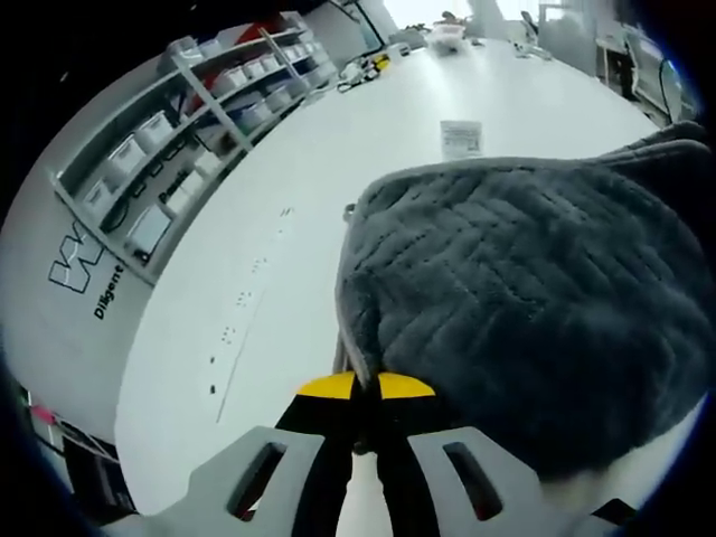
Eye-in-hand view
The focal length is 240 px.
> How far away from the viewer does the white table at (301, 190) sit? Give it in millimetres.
I'd estimate 316 mm.
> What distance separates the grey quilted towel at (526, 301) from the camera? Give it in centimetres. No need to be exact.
It's roughly 9 cm from the lens.
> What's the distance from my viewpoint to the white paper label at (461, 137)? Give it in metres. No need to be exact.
Roughly 0.14 m from the viewpoint.
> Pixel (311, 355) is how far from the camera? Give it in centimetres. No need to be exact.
Roughly 16 cm from the viewpoint.
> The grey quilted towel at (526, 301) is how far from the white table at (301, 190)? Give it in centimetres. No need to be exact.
That's roughly 31 cm.
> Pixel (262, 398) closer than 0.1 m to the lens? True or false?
false
